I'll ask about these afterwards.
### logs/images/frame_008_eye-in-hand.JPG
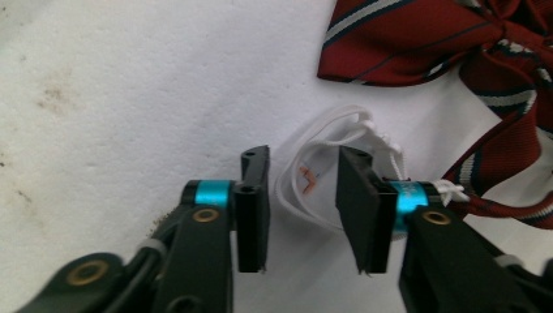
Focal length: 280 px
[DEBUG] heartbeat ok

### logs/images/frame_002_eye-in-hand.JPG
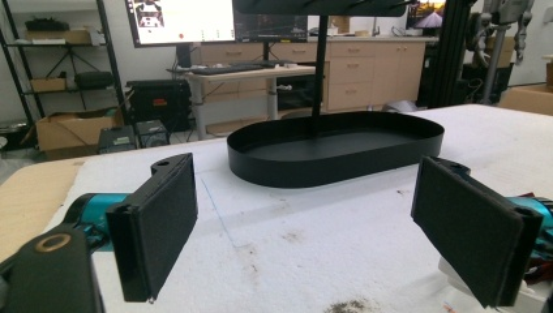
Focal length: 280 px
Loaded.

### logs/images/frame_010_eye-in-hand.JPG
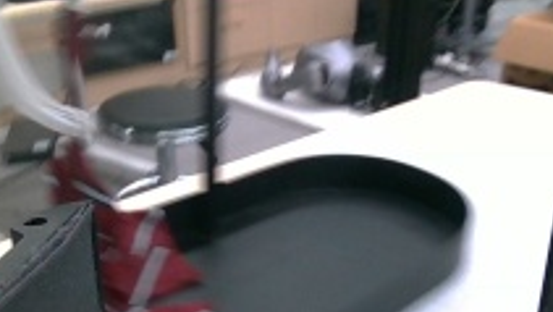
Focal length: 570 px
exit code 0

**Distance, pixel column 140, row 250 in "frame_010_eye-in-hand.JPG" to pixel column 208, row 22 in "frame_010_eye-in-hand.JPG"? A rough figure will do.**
About 137mm.

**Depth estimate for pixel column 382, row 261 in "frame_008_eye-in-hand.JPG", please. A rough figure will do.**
About 73mm.

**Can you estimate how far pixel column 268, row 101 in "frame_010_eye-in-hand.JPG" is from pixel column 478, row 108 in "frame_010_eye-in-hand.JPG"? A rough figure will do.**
About 2197mm.

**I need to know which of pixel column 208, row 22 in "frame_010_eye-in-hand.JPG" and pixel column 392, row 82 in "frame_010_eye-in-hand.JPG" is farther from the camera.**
Pixel column 392, row 82 in "frame_010_eye-in-hand.JPG".

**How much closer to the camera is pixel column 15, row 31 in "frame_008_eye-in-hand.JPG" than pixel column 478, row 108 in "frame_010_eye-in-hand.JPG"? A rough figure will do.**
554mm.

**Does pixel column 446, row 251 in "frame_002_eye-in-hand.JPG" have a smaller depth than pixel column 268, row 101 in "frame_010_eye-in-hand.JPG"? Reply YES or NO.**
YES.

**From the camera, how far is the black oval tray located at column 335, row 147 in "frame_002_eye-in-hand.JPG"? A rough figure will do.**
About 404mm.

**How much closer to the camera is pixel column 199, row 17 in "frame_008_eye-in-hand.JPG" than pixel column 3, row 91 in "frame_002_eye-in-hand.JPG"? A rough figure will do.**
2237mm.

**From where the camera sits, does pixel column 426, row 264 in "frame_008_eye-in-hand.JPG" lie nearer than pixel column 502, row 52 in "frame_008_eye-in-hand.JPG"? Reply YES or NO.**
YES.

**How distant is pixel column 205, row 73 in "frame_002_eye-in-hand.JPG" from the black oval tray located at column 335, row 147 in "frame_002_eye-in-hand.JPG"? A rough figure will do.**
About 1224mm.

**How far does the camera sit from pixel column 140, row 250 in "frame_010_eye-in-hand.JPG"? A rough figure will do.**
About 323mm.

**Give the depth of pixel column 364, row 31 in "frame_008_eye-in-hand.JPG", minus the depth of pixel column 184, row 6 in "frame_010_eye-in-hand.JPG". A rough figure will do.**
-2971mm.

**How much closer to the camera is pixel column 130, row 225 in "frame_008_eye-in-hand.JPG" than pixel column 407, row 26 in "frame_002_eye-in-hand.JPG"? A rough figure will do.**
3509mm.

